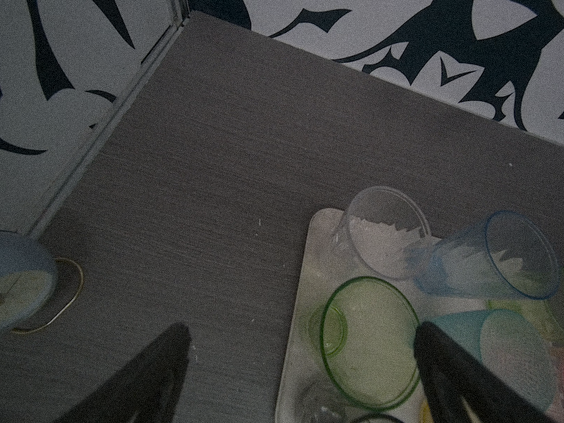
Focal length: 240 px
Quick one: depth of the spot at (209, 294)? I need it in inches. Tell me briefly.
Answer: Its depth is about 11.7 inches.
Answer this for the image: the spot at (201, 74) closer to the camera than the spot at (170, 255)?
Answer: nope
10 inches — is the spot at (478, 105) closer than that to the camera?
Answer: nope
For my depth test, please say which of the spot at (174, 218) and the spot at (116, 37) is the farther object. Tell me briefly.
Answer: The spot at (116, 37) sits farther back.
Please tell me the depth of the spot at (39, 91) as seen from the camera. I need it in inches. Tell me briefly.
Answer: That's 12.2 inches.
